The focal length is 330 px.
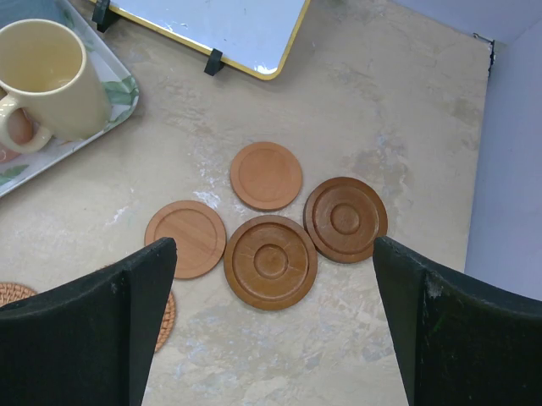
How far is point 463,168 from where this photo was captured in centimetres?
48.5

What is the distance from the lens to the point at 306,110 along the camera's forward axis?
0.456 m

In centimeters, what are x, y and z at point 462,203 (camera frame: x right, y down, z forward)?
(26.4, -0.6, 46.9)

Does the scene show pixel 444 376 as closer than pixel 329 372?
Yes

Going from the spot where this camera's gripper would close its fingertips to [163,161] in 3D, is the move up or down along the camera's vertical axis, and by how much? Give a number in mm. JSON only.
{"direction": "up", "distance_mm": 72}

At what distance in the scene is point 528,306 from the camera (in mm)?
71

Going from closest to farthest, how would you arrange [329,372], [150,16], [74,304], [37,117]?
[74,304] < [37,117] < [329,372] < [150,16]

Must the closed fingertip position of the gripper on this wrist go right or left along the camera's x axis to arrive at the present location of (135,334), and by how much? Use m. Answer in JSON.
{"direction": "left", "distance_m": 0.045}

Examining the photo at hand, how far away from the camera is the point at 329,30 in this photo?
499 millimetres

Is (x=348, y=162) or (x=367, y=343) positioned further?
(x=348, y=162)

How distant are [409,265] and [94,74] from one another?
35.1 cm

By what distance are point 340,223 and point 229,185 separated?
14.6cm

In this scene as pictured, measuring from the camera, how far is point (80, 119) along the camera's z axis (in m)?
0.349

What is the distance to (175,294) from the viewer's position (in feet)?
1.197

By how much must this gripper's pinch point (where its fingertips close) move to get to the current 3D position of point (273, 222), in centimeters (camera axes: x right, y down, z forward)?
(-0.2, 0.3, 24.7)

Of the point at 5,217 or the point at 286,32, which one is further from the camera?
the point at 286,32

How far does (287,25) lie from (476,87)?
1.101 feet

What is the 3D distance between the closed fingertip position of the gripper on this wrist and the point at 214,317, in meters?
0.251

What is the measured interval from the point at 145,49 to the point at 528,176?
1.732 ft

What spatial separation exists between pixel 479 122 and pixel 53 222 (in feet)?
1.973

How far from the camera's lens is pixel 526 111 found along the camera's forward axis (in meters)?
0.476

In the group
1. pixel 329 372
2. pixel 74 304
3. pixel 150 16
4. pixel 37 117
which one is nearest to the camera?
pixel 74 304

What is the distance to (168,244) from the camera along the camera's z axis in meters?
0.140

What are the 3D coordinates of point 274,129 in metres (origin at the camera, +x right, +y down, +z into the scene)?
(-0.003, -0.102, 0.439)

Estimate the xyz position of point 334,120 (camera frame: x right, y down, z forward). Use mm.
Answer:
(81, -121, 461)

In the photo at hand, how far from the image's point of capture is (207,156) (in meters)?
0.411

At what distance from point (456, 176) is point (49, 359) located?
0.518 metres
